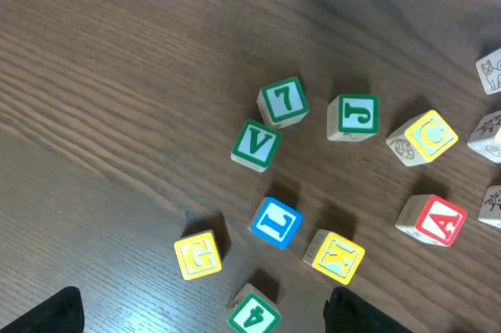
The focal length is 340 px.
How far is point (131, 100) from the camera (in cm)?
29.7
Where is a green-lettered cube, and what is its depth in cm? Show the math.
Pixel: (257, 144)
Endpoints: (247, 165), (265, 126)
Apparent size = sqrt((265 - 247)**2 + (165 - 126)**2) = 43 px
Real size ~ 3.3 cm
Distance = focal length * real size / apparent size = 340 * 3.3 / 43 = 26.1 cm
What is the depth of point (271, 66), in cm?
29.1
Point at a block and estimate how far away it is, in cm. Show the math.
Pixel: (424, 136)
Endpoints: (407, 122), (436, 157)
Apparent size = sqrt((436 - 407)**2 + (157 - 122)**2) = 45 px
Real size ~ 3.3 cm
Distance = focal length * real size / apparent size = 340 * 3.3 / 45 = 24.9 cm
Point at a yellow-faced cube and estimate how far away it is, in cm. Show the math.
Pixel: (197, 254)
Endpoints: (192, 235), (203, 275)
Apparent size = sqrt((203 - 192)**2 + (275 - 235)**2) = 41 px
Real size ~ 3.1 cm
Distance = focal length * real size / apparent size = 340 * 3.1 / 41 = 25.7 cm
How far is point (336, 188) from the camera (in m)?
0.282
